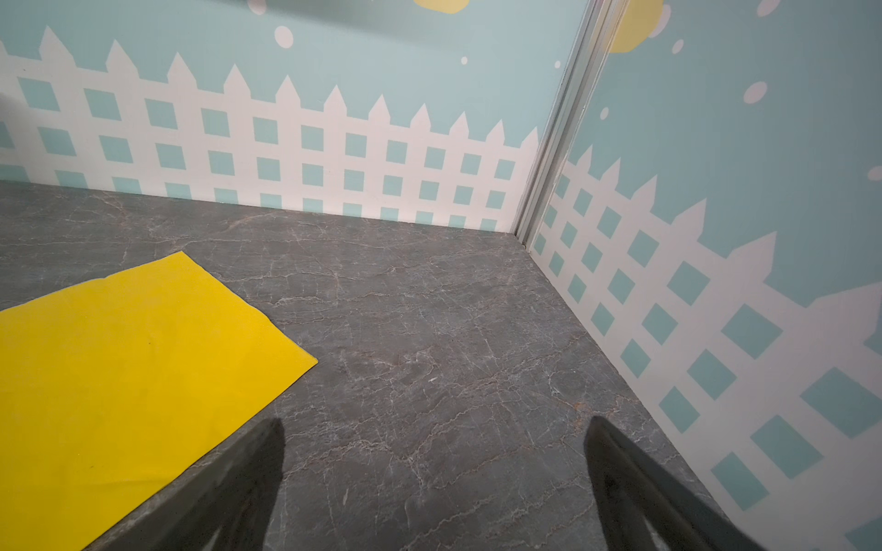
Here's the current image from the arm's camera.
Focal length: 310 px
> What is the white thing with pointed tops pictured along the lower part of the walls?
It is a picket fence design.
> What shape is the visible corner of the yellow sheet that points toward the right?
It is an angular, pointed corner with fairly straight sides.
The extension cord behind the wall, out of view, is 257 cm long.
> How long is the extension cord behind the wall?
257 cm
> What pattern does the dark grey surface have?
Marble-like veins
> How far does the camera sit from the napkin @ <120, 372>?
roughly 0.212 metres
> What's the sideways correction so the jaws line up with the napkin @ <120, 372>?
left 0.213 metres
